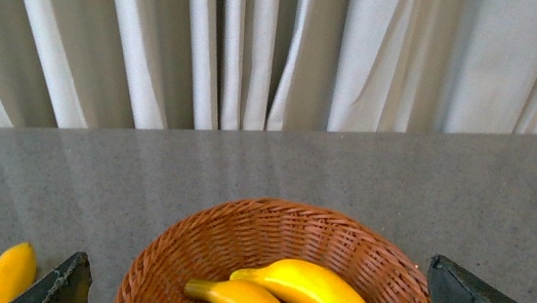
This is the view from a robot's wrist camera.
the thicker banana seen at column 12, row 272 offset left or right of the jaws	20.2 centimetres to the left
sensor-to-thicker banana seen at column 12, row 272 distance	36.8 centimetres
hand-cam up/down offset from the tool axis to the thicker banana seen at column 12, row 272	19.2 centimetres down
